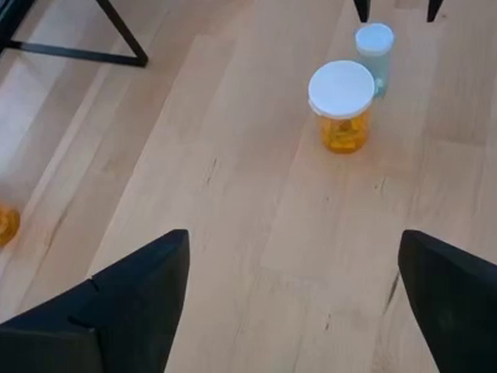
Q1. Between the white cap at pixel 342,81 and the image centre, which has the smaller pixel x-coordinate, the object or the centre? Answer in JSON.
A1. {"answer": "the centre"}

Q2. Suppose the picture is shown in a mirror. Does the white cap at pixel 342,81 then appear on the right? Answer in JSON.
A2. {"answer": "no"}

